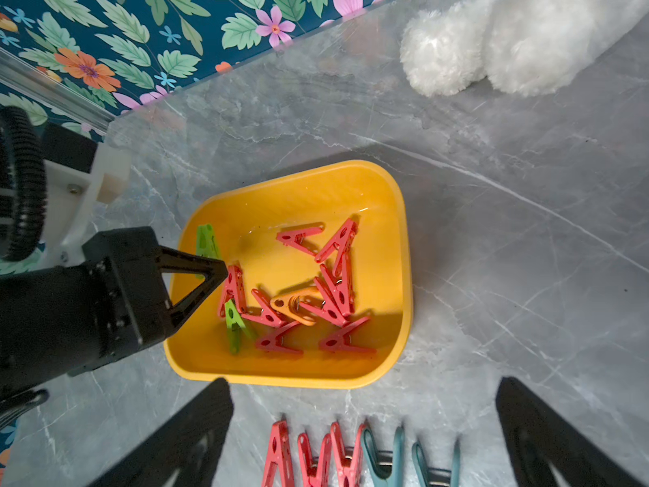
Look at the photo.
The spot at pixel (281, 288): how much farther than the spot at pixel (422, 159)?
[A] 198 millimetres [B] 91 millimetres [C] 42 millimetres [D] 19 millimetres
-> C
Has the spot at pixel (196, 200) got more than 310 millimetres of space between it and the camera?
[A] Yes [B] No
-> A
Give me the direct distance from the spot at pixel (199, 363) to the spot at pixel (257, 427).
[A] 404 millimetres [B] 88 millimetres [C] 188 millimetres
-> B
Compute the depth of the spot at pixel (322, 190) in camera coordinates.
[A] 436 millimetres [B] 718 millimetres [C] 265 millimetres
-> C
